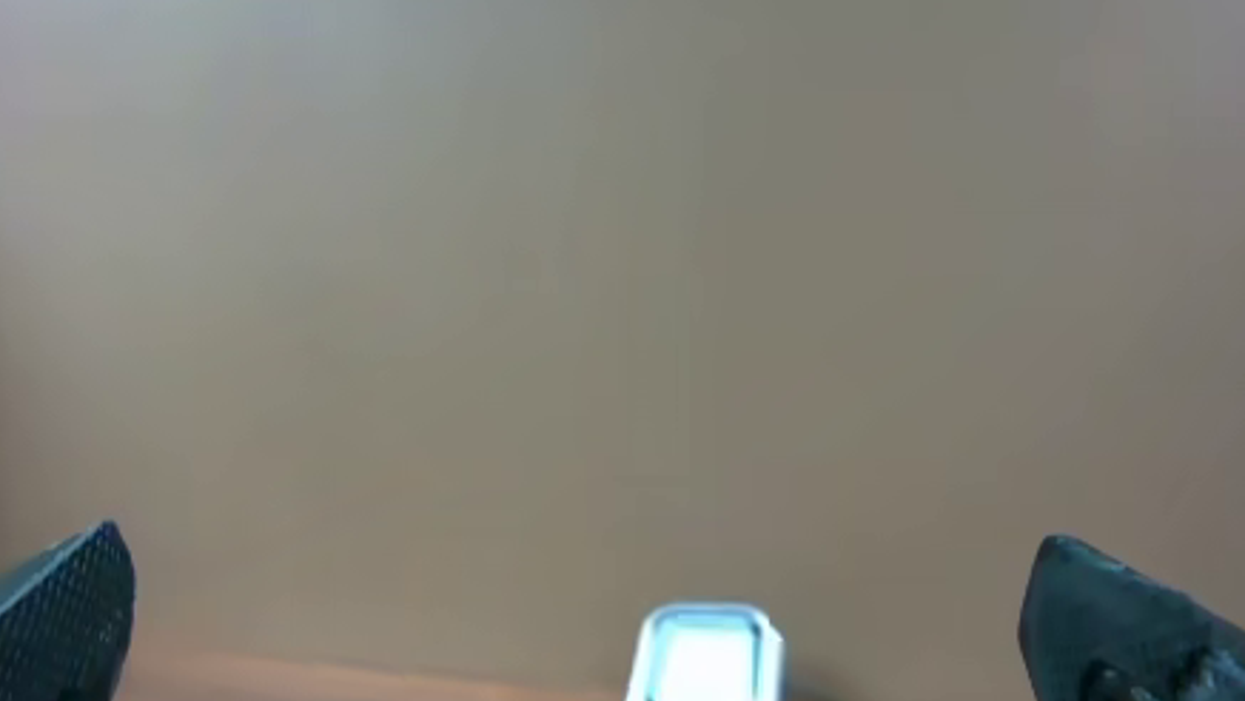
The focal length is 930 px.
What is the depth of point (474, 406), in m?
0.734
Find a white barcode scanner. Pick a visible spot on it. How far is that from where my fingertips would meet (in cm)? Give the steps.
Where the fingertips would meet: at (576, 578), depth ≈ 9.5 cm
White barcode scanner: at (705, 696), depth ≈ 56.0 cm
Forward = object depth - fingertip depth = 56.0 - 9.5 = 46.5 cm
Right of the fingertips ≈ 7.7 cm
Down from the fingertips ≈ 24.4 cm
Distance = √(forward² + right² + down²) = √(46.5² + 7.7² + 24.4²) = 53.1 cm
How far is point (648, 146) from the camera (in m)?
0.668
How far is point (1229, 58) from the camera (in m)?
0.536
